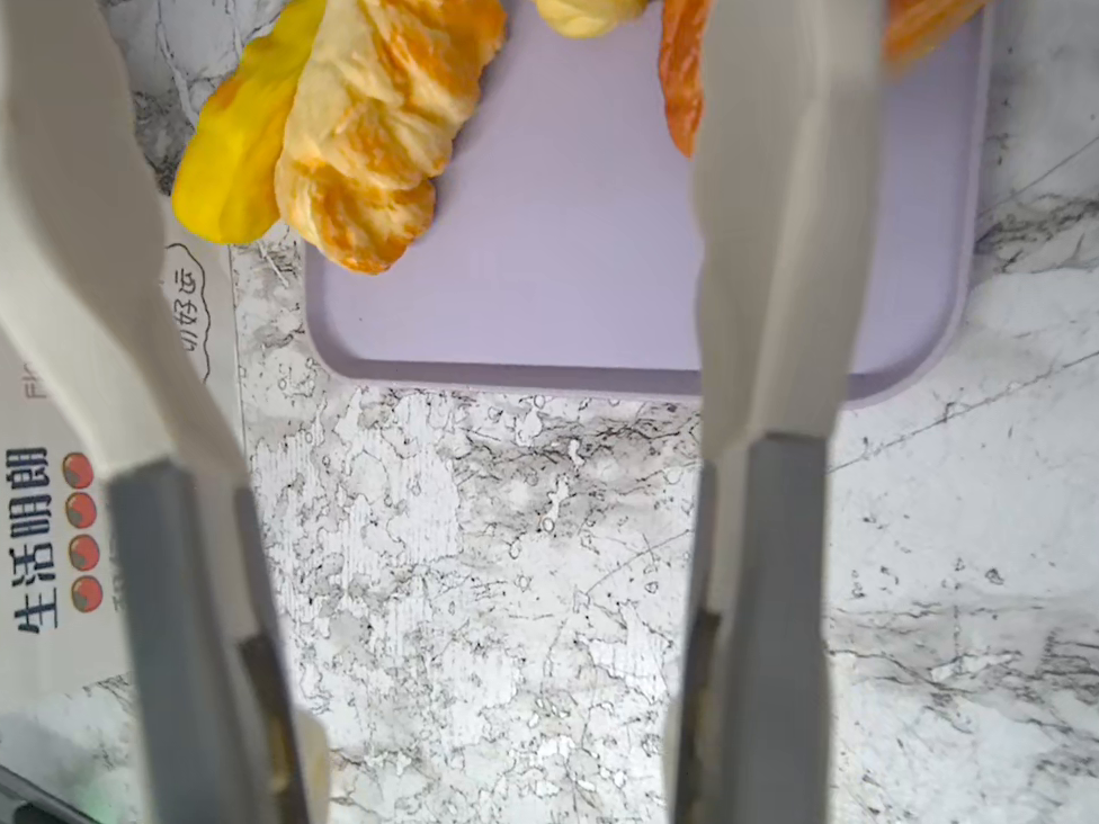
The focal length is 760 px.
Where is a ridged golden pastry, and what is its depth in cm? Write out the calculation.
Position in the image: (410, 38)
Opposite edges: (302, 72), (455, 134)
Span in pixels = √((455 - 302)² + (134 - 72)²) = 165 px
Real span ≈ 6.0 cm
Distance = focal length × real span / span in pixels = 760 × 6.0 / 165 = 27.6 cm
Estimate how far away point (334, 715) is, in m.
0.385
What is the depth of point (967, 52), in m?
0.218
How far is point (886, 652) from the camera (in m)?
0.244
